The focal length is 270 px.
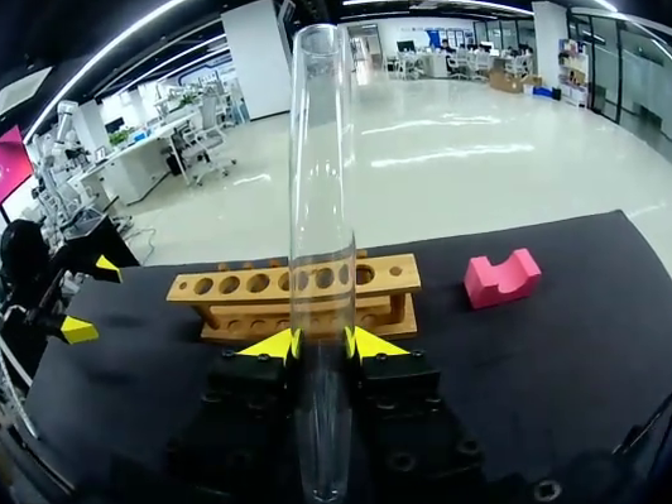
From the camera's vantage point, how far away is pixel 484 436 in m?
0.160

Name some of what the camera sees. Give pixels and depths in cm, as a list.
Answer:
- test tube (324, 257): 8.9 cm
- block (502, 278): 25.0 cm

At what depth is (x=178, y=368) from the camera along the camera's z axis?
0.841 feet

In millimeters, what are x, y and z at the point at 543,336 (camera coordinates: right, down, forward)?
(218, 94, 208)

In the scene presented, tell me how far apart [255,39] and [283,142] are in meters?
2.407

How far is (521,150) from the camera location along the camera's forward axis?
2186 mm

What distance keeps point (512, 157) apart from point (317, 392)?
2858 millimetres

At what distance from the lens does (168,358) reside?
0.875 feet

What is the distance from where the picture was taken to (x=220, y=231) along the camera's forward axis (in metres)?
1.946

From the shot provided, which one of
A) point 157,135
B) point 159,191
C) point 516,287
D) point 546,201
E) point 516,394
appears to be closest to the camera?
point 516,394

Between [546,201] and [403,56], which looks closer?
[546,201]

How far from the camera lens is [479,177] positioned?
1.939m

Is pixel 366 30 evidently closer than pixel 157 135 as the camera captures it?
No

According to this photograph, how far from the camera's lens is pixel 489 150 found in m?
2.250

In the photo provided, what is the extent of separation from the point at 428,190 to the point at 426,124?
1579 mm

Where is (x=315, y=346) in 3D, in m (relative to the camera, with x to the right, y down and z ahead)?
(-0.007, 0.033, 0.089)

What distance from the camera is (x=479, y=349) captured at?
223 mm

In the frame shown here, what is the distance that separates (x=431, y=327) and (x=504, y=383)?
99 millimetres
